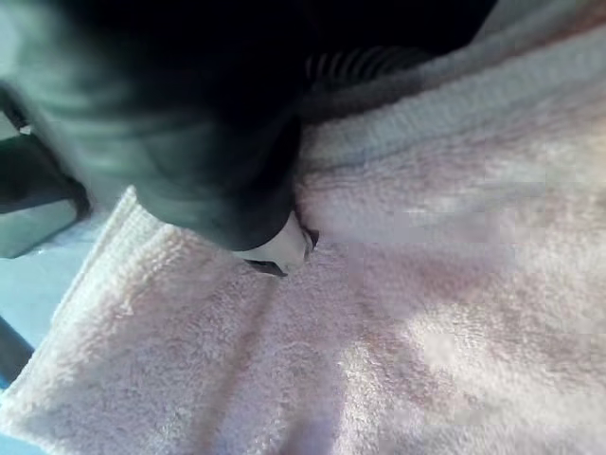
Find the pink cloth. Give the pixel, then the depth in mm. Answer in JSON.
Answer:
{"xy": [454, 285], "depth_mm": 112}

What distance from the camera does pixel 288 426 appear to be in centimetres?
12.7

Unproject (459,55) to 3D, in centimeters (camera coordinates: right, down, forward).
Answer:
(4.8, -5.3, 8.4)

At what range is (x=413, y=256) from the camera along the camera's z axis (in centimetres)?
11.1

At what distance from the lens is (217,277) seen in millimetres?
110

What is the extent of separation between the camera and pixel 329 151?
0.093m

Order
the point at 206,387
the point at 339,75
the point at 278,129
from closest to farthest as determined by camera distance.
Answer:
the point at 278,129
the point at 339,75
the point at 206,387

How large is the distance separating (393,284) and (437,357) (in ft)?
0.117

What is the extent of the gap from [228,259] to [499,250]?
101mm

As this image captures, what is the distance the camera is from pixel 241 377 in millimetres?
120

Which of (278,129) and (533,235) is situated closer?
(278,129)

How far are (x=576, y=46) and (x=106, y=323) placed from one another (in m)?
0.173

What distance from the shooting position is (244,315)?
0.116 meters

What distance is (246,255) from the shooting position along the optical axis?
8.9cm

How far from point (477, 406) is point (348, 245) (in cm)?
8.7

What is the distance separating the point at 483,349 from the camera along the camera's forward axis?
0.366ft

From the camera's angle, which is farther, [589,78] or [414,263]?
[414,263]

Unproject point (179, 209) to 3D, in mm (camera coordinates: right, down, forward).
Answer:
(-28, -6, 68)
